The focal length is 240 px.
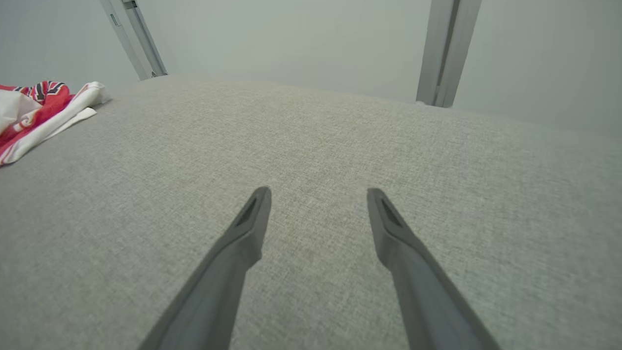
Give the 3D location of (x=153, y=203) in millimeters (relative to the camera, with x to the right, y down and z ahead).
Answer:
(-106, 19, 162)

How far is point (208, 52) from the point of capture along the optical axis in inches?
30.21

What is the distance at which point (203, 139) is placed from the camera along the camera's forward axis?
21.9 centimetres

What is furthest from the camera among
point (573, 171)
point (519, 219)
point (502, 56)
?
point (502, 56)

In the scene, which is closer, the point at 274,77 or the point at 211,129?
the point at 211,129

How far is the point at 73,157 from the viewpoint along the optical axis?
0.228 meters

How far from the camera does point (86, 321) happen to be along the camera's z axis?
0.108 m

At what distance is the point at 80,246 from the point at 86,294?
0.039 m

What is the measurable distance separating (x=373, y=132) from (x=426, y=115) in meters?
0.067

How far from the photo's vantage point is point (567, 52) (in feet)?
1.160

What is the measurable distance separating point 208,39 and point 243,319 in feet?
2.764

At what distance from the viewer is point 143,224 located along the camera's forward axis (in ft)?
0.488

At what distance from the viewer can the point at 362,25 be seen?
1.610ft

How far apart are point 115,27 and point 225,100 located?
2.655ft

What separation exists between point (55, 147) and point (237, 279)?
0.320 m

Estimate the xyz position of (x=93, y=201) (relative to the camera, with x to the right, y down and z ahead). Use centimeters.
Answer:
(-15.8, 2.0, 17.3)

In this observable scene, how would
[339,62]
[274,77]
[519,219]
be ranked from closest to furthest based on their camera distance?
[519,219]
[339,62]
[274,77]

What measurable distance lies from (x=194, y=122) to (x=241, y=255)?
21.4 centimetres

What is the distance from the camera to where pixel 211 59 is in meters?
0.780

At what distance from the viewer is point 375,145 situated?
185mm

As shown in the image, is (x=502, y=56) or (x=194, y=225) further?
(x=502, y=56)

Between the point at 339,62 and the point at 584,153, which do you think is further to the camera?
the point at 339,62

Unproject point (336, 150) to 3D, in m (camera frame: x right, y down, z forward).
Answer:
(0.020, -0.019, 0.185)
